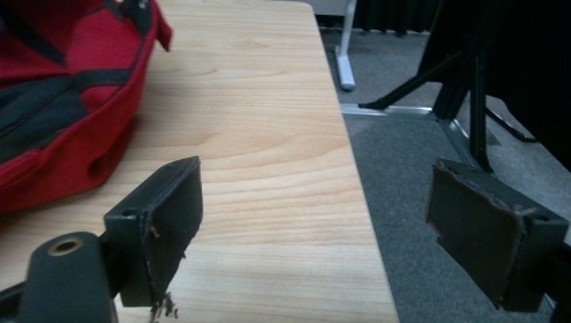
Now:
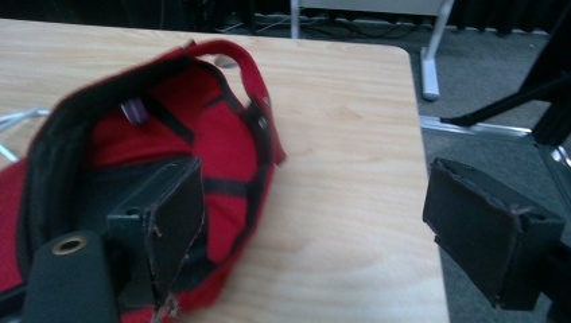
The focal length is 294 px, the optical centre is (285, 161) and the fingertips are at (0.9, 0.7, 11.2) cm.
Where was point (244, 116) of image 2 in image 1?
[124, 8]
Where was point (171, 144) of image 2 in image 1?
[38, 66]
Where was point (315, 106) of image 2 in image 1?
[220, 41]
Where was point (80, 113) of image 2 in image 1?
out of view
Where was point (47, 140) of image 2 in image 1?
out of view
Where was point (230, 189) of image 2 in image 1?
[112, 79]
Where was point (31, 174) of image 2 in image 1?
out of view
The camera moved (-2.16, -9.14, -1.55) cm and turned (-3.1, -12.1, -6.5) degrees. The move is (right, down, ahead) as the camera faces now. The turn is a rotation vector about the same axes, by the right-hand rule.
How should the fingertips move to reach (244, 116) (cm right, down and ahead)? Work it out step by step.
Same point in image 1: (124, 8)
Lens distortion: small
With the camera's turn undone = (124, 8) rotated by (3.1, 12.1, 6.5) degrees = (211, -12)
Disparity in y = -12 - 116 = -128 px
Pixels from centre = -12 - 161 = -173 px
Depth = (focal length * move down - pixels from centre * move ahead) / disparity = (294 * (-9.14) - (-173) * (-1.55)) / (-128) = (-2687.16 - 268.15) / (-128) = -2955.31 / (-128) = 23.1 cm
Right of the camera = (x - centre x) * depth / focal length = (244 - 285) * 23.1 / 294 = -3.2 cm
Down from the camera = (y - centre y) * depth / focal length = (116 - 161) * 23.1 / 294 = -3.5 cm
Offset = (right, down, depth) - fingertips = (-3.2, -3.5, 23.1) - (0.9, 0.7, 11.2) = (-4.1, -4.2, 11.9) cm
Is that point where the fingertips would close? no
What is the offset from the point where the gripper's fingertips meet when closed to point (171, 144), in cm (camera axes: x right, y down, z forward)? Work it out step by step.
Same point in image 1: (38, 66)
Lens distortion: small
With the camera's turn undone = (38, 66) rotated by (3.1, 12.1, 6.5) degrees = (137, 41)
Disparity in y = 41 - 144 = -103 px
Pixels from centre = 41 - 161 = -120 px
Depth = (focal length * move down - pixels from centre * move ahead) / disparity = (294 * (-9.14) - (-120) * (-1.55)) / (-103) = (-2687.16 - 186) / (-103) = -2873.16 / (-103) = 27.9 cm
Right of the camera = (x - centre x) * depth / focal length = (171 - 285) * 27.9 / 294 = -10.8 cm
Down from the camera = (y - centre y) * depth / focal length = (144 - 161) * 27.9 / 294 = -1.6 cm
Offset = (right, down, depth) - fingertips = (-10.8, -1.6, 27.9) - (0.9, 0.7, 11.2) = (-11.7, -2.3, 16.7) cm
Is that point where the fingertips would close? no
